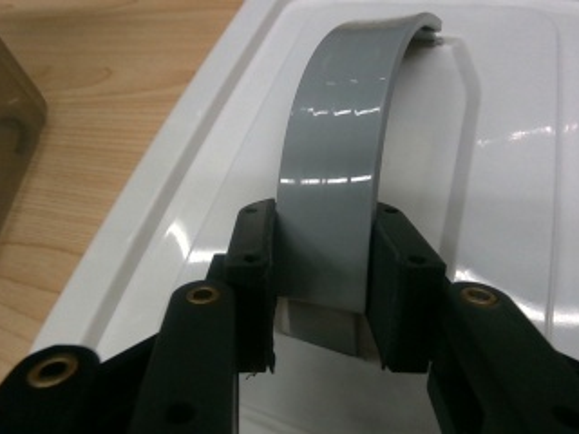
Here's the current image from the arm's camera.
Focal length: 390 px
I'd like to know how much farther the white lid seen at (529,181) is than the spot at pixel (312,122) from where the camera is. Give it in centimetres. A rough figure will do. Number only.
4
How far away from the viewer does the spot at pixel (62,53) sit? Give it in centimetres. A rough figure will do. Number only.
21
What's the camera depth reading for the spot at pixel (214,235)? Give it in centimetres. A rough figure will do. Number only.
14
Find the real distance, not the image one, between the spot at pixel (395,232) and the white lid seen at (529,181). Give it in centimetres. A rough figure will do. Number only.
7
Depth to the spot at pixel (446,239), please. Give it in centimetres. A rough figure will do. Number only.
12
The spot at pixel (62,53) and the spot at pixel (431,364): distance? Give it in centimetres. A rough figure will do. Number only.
24
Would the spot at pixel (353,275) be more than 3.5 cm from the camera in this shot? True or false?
true
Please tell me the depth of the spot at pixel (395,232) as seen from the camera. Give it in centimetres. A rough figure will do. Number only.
8
